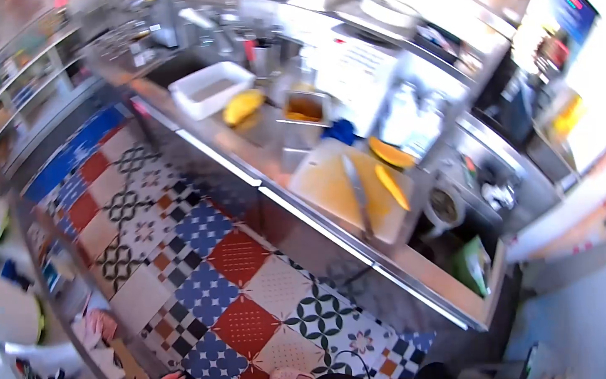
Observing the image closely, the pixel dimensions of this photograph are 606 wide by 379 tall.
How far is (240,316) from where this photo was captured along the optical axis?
1.327 metres

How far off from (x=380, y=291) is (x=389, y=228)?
80.9 centimetres

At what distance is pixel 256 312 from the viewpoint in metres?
1.349

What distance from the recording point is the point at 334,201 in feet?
2.716

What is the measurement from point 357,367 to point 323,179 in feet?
3.831

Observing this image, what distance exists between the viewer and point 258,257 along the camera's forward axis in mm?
1524

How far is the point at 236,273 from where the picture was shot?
144.8cm

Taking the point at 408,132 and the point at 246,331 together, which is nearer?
the point at 408,132

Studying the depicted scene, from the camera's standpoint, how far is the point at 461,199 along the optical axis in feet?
3.084

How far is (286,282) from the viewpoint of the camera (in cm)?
144.0

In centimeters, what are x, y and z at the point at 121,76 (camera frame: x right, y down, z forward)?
(-141.9, -91.2, 149.2)

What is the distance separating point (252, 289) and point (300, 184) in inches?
34.32

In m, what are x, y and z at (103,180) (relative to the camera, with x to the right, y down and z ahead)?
(-1.710, -0.083, 1.701)

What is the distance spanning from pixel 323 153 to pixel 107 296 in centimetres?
156.9

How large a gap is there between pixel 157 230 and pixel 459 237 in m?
1.794

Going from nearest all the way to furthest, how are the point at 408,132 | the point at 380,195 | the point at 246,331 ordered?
the point at 380,195, the point at 408,132, the point at 246,331

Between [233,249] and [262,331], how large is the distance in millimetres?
540

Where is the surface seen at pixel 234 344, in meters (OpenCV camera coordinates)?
(-0.383, 0.888, 1.234)

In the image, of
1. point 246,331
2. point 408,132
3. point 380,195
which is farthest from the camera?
point 246,331

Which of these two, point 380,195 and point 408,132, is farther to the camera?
point 408,132

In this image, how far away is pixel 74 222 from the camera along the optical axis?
1.473 meters

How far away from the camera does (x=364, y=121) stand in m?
0.921
